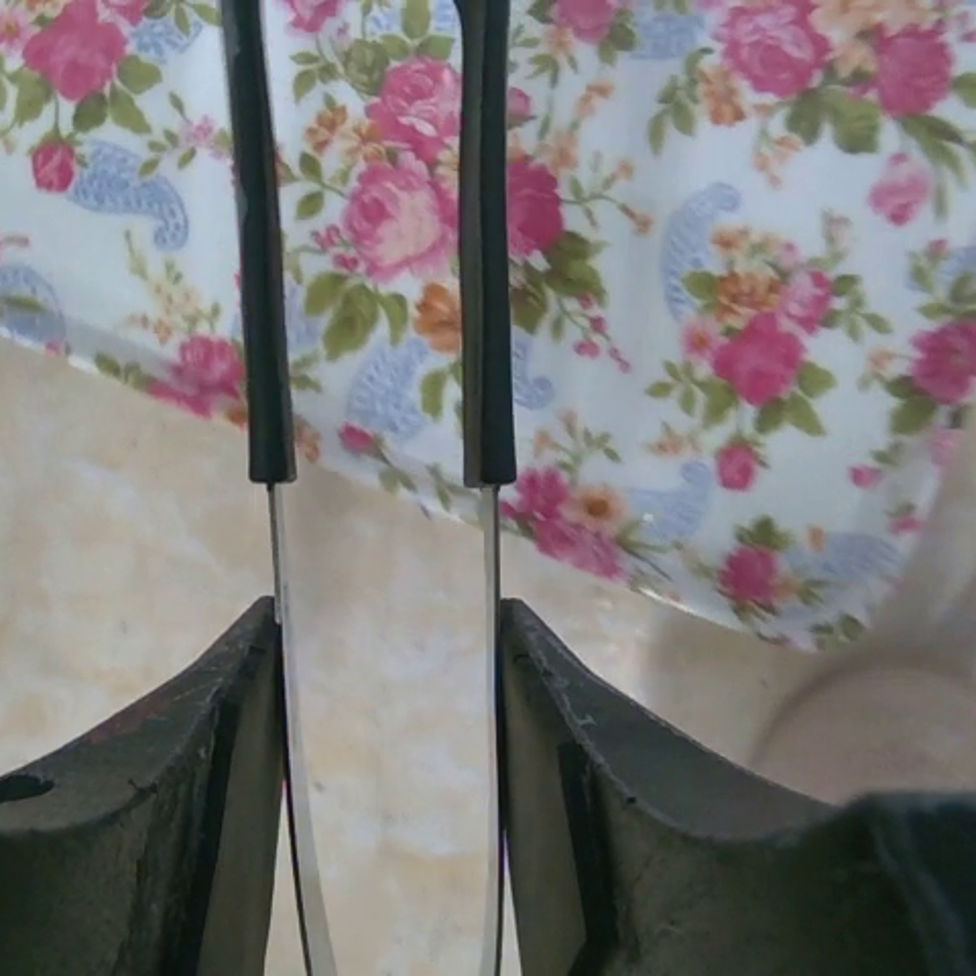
Question: Is the rose-patterned tray at [794, 157] currently left of the gripper?
Answer: no

Question: On screen, relative to the rose-patterned tray at [794, 157], is the tall lilac mug at [895, 726] up or down?
Answer: down

Question: Could you check whether the tall lilac mug at [895, 726] is right or left of the gripper in this image?
Answer: right

